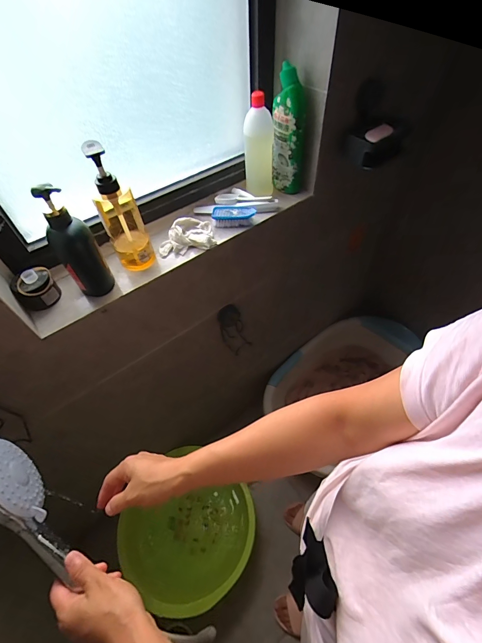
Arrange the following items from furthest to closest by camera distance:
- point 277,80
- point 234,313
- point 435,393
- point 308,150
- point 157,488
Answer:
point 234,313 → point 308,150 → point 277,80 → point 157,488 → point 435,393

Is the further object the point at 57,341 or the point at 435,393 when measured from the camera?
the point at 57,341

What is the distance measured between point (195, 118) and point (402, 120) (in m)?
0.428

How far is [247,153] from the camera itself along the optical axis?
2.278 ft

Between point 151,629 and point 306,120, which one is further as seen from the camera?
point 306,120

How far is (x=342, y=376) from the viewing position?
134.7 cm

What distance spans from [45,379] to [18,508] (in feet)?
0.943

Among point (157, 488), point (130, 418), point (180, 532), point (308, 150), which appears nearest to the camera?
point (157, 488)

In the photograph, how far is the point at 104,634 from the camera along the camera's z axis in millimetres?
291

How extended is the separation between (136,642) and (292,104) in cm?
80.6

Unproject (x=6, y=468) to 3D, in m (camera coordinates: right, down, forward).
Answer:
(-0.276, 0.172, 0.371)

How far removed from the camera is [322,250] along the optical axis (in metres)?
1.077

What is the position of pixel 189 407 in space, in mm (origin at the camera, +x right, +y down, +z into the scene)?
(-177, 296, 1091)

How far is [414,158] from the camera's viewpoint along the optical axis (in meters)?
0.748

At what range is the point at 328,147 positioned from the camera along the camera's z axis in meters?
0.671

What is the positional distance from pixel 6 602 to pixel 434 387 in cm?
91.5

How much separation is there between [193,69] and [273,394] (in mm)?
1069

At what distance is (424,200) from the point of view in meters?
1.023

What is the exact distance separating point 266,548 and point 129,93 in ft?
4.427

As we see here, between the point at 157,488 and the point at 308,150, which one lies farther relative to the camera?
the point at 308,150

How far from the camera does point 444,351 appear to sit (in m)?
0.250

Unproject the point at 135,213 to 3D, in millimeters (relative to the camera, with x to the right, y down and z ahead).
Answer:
(-194, -198, 578)

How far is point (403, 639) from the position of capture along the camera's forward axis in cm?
23.4
